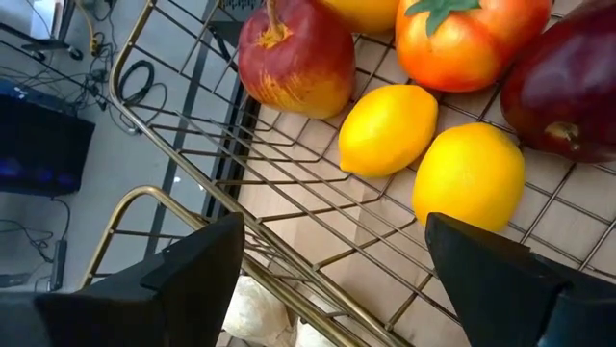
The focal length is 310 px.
The depth gap between point (404, 205) and the farther point (141, 102) is 1.58 metres.
The depth gap between point (31, 190) and the farther point (15, 205) is 0.49 metres.
The depth gap between point (434, 69) and the farther point (140, 39) is 1.75 metres.
The depth of point (78, 49) is 2.23 metres.
